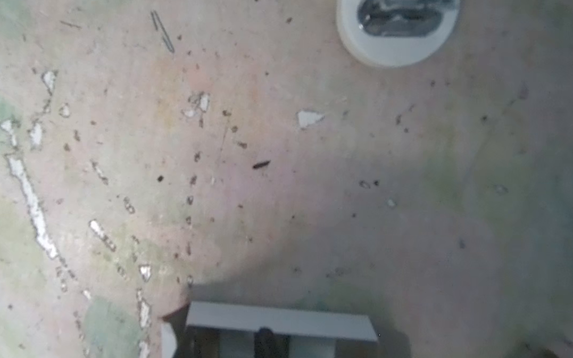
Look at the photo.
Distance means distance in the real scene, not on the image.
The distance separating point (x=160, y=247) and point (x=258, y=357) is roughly 4 centimetres.
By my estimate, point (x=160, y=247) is 11 centimetres from the camera.
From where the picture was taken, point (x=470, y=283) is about 11 centimetres away.
